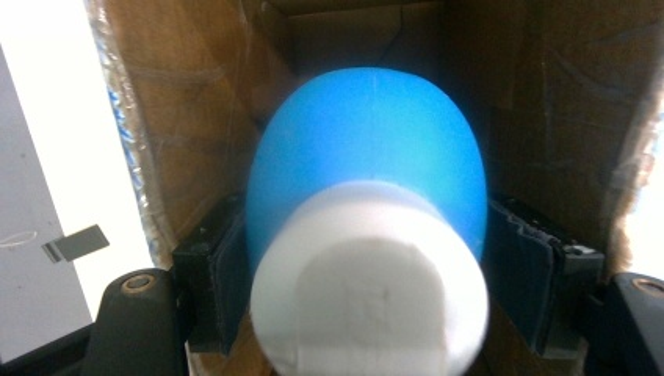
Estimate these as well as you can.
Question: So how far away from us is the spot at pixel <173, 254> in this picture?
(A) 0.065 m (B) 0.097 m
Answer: (A) 0.065 m

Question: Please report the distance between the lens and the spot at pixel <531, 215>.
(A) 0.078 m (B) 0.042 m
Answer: (A) 0.078 m

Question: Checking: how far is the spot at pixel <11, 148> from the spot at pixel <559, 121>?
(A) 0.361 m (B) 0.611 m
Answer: (A) 0.361 m

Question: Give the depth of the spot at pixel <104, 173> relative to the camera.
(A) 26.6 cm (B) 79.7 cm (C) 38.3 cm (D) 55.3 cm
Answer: (A) 26.6 cm

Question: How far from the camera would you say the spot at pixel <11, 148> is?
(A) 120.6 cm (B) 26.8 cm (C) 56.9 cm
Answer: (B) 26.8 cm

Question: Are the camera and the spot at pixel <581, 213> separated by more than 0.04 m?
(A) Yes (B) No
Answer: (A) Yes

